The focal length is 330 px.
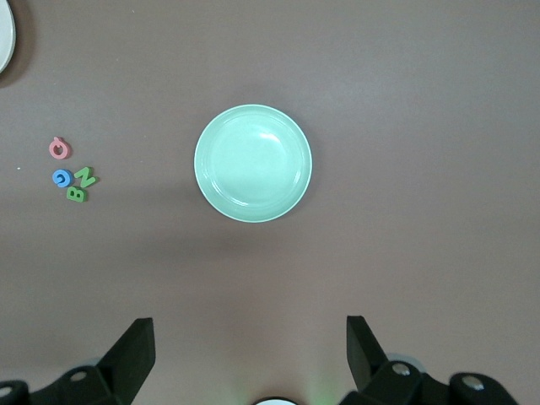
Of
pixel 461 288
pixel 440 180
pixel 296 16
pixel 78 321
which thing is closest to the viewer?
pixel 296 16

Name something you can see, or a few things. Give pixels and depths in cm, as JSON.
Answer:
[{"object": "mint plate", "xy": [252, 164], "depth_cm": 57.1}]

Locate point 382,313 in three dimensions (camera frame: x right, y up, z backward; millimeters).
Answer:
(211, -210, -621)

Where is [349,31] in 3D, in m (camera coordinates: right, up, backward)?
(0.125, 0.277, -0.522)

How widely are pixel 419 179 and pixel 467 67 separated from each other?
0.632 ft

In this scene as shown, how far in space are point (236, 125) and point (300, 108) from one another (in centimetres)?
11.2

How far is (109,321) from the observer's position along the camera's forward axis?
651 mm

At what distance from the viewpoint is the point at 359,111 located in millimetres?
547

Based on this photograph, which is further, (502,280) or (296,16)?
(502,280)

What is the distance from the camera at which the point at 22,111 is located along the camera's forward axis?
56.9 centimetres

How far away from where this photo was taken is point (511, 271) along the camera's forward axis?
59.3 centimetres

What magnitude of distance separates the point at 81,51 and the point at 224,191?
1.104ft

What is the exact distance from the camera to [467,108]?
538 mm

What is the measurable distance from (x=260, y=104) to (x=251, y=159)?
0.307ft

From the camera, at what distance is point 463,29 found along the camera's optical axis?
1.686 feet

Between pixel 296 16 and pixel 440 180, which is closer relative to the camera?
pixel 296 16

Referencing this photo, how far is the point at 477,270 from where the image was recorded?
596 millimetres

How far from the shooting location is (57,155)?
0.58 metres
